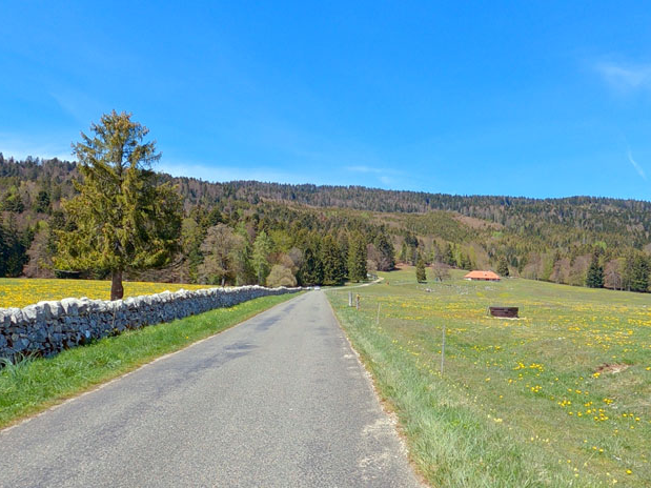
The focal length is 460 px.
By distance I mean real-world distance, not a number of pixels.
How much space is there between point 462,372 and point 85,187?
1934 cm

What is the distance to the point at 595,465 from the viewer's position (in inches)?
289

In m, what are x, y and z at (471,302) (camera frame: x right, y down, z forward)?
(18.06, 7.23, 57.19)

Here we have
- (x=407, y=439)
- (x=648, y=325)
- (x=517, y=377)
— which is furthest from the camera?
(x=648, y=325)

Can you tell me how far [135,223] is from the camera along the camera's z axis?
75.1 ft

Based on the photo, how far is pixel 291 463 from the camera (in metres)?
4.69

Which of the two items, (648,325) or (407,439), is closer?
(407,439)

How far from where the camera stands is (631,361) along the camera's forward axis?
48.1ft

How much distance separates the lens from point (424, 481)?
4.26m

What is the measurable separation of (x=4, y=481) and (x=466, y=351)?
53.2 ft

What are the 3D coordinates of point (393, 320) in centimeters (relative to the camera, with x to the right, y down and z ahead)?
(412, 461, 2790)

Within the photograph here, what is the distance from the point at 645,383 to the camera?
12.3 meters

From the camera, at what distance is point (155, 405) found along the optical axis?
6926mm

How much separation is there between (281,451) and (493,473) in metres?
2.17

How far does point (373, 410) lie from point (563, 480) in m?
2.82

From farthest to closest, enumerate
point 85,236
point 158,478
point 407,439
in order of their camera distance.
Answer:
point 85,236, point 407,439, point 158,478

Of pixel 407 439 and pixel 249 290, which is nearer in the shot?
pixel 407 439

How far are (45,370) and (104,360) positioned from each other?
1.63 metres

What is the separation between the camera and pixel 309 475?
437 cm

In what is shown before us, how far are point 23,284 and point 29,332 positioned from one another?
47.3 metres

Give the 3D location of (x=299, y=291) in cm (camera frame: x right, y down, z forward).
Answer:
(-452, 826, 7947)

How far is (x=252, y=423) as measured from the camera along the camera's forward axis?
606 centimetres

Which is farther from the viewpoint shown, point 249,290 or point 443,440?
point 249,290
